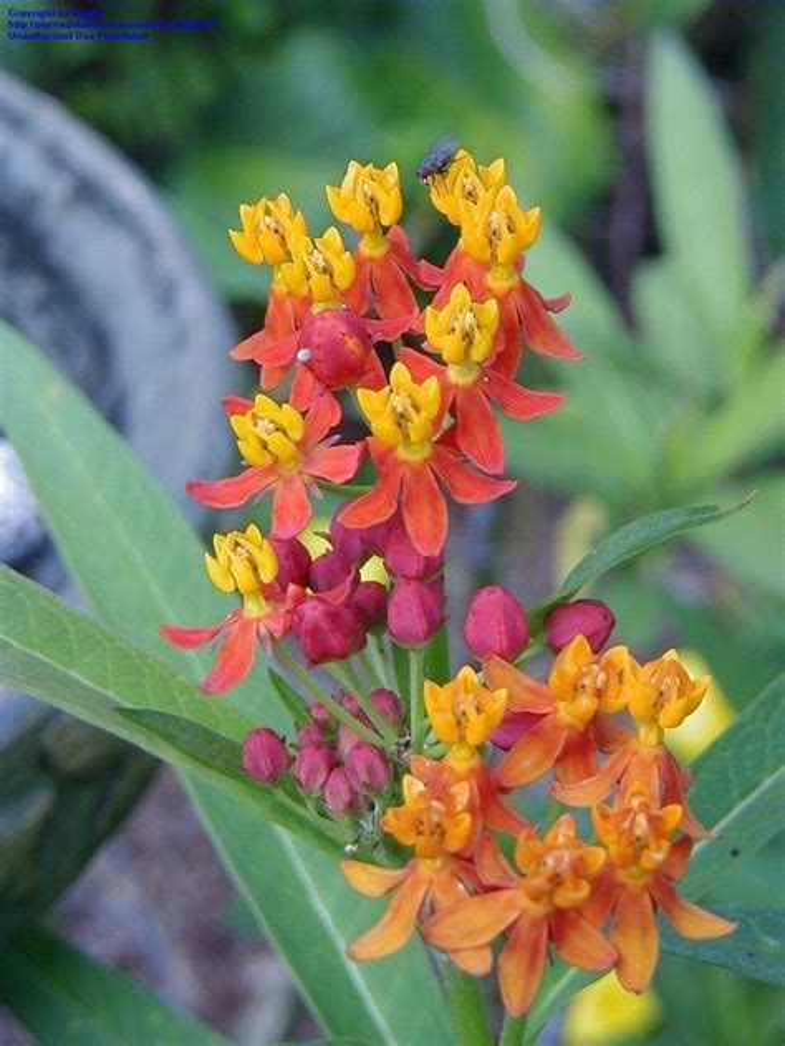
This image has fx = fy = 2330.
need distance the orange flower at (429, 866) to the orange and yellow flower at (645, 882)
Roughly is fine.
16 millimeters
How far is the yellow crown of flower at (557, 864) away from the green stem at (328, 699)?
Options: 5 millimeters | 24 millimeters | 11 millimeters
24 millimeters
What depth does the camera see the green stem at (328, 699) at?
Options: 318 millimeters | 179 millimeters | 101 millimeters | 562 millimeters
179 millimeters
How long does the orange flower at (429, 866) measure from end to end? Roughly is fine.
14 millimeters
will need to grip the orange and yellow flower at (645, 882), how wide is it
Roughly is fine.
10 millimeters
camera to the orange flower at (429, 866) distance pls
Options: 170 millimeters | 106 millimeters | 272 millimeters
170 millimeters
